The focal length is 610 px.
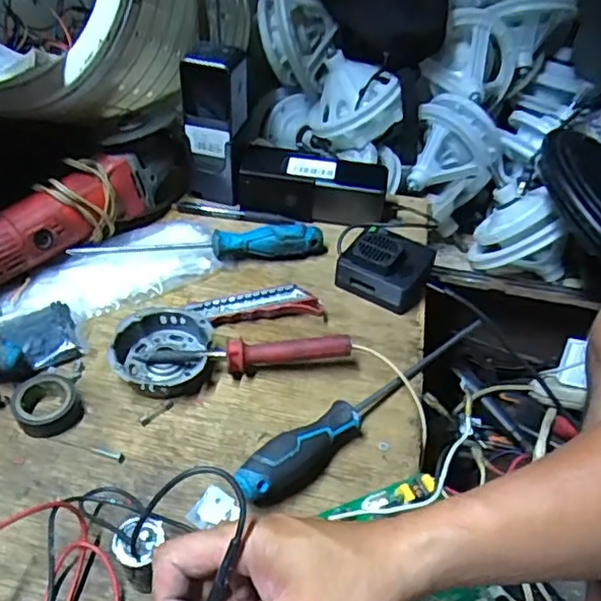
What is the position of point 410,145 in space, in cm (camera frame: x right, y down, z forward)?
(15.7, -21.9, 89.0)

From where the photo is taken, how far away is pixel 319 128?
88.0 cm

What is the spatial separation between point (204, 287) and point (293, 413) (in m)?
0.168

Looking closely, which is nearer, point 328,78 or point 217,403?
point 217,403

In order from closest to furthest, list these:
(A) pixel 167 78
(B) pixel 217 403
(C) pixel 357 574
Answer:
(C) pixel 357 574 → (B) pixel 217 403 → (A) pixel 167 78

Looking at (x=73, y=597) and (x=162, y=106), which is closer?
(x=73, y=597)

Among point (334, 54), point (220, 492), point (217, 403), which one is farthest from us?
point (334, 54)

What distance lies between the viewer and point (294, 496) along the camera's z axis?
0.453 meters

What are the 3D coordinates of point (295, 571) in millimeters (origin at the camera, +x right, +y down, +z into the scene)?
(-2, 133, 292)

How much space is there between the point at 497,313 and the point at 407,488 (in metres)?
0.439

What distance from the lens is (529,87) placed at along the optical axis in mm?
947

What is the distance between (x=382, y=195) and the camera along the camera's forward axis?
65.7cm

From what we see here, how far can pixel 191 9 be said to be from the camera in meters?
0.646

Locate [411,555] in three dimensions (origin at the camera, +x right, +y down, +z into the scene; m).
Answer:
(0.056, 0.130, 0.303)

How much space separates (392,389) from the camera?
0.516 metres

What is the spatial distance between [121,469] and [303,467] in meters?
0.142

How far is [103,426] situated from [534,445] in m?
0.502

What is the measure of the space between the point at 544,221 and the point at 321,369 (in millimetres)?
405

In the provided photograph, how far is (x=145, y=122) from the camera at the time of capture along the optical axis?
646 mm

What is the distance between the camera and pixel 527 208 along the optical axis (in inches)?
31.86

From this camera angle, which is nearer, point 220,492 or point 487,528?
point 487,528

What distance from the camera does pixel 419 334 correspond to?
573 millimetres

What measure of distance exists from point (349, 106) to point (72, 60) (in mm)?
398
